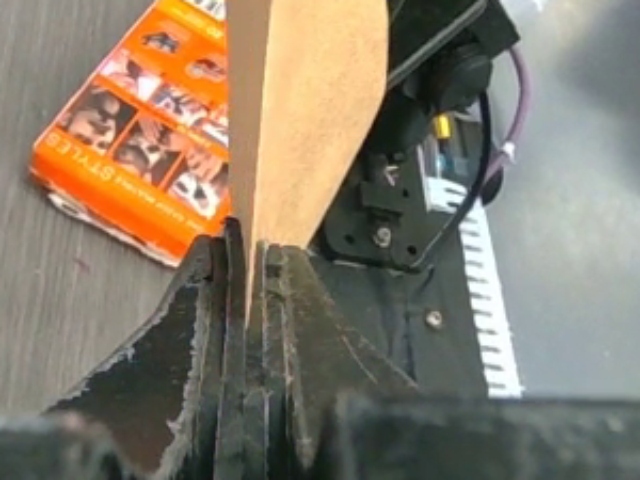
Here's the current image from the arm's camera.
From the lens, the spot at pixel [97, 184] is about 462 mm away.
From the lens, the spot at pixel [18, 368] is about 423 mm away.
From the lens, the spot at pixel [250, 310] is about 111 mm away.
From the lens, the spot at pixel [442, 357] is about 523 mm away.
